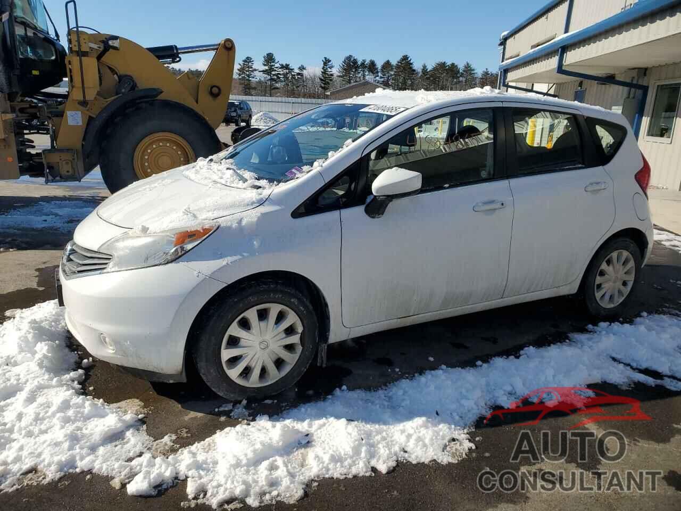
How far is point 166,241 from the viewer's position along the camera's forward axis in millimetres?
2701

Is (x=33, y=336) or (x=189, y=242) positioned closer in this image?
(x=189, y=242)

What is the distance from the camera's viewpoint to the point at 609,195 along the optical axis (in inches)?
153

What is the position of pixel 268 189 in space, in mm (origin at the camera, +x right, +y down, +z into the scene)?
(-430, -398, 3016)

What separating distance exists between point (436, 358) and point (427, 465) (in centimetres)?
113

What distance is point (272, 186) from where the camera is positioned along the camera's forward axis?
3.09 metres

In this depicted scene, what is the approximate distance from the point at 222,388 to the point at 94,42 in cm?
615

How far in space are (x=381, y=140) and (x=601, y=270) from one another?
2.21 m

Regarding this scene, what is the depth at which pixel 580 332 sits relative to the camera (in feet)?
13.1

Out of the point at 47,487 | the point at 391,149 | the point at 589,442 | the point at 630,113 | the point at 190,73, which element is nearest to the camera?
the point at 47,487

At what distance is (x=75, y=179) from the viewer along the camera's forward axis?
7039 mm

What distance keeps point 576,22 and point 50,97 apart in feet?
50.7

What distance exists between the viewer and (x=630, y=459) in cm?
259

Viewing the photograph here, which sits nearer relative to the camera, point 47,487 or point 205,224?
point 47,487

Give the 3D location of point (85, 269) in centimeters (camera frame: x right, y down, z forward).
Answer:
(-145, 8, 285)

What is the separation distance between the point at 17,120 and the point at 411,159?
624 cm

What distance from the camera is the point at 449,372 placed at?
3303mm

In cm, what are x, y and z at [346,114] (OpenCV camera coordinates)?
(4, -104, 372)

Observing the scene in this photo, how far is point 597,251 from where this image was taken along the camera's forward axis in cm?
397

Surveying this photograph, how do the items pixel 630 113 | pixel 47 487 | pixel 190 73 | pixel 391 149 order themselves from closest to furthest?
pixel 47 487, pixel 391 149, pixel 190 73, pixel 630 113

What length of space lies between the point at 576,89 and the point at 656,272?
42.8ft

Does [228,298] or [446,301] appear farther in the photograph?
[446,301]

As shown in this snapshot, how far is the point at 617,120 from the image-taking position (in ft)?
13.5
